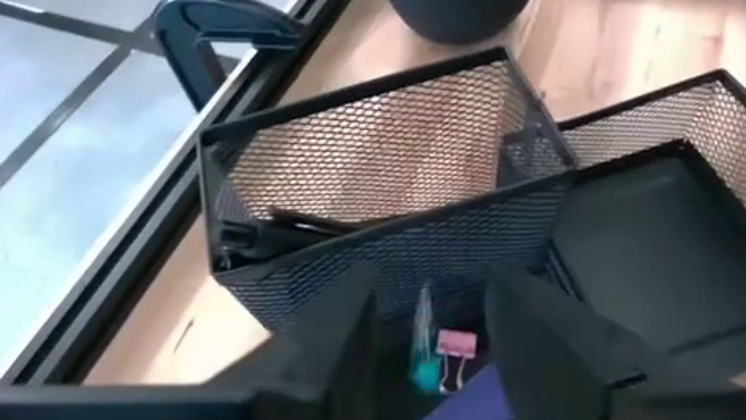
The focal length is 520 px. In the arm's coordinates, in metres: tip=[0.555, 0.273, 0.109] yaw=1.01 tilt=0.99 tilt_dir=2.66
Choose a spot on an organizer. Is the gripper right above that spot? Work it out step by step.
Organizer: pixel (323, 156)
Spot straight below the gripper: (456, 410)
Gap right in the image ≈ -0.040 m
Gap up in the image ≈ 0.069 m
Image right, in the arm's axes = (cos(yaw), sin(yaw)) = (cos(1.01), sin(1.01)) = (0.532, 0.847)
Image up, in the arm's axes = (-sin(yaw), cos(yaw)) = (-0.847, 0.532)
Move = gap right × image right + gap up × image up = -0.040 × (0.532, 0.847) + 0.069 × (-0.847, 0.532) = (-0.080, 0.003) m
Target = tip + move = (0.555, 0.273) + (-0.080, 0.003) = (0.475, 0.276) m
Distance to move = √((-0.080)² + 0.003²) = 0.080 m
Lined up (within 0.02 m)? 0.080 ≥ 0.02, so no
